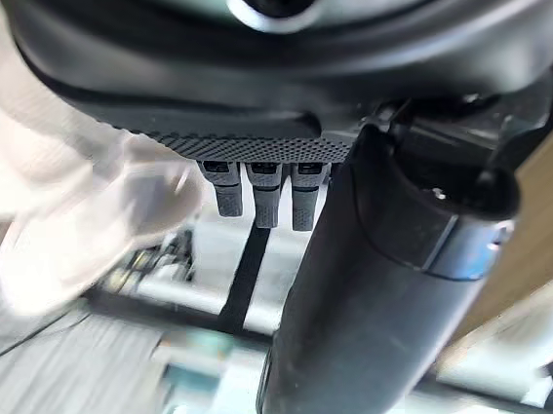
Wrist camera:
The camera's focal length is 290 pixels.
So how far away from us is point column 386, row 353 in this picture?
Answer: roughly 5.8 cm
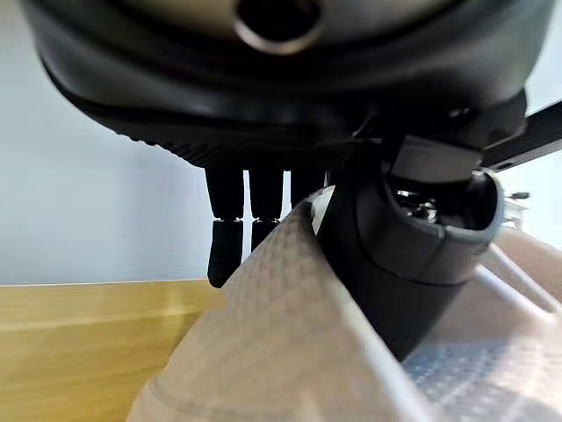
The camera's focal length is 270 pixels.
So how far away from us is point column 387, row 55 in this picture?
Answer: roughly 4.3 cm
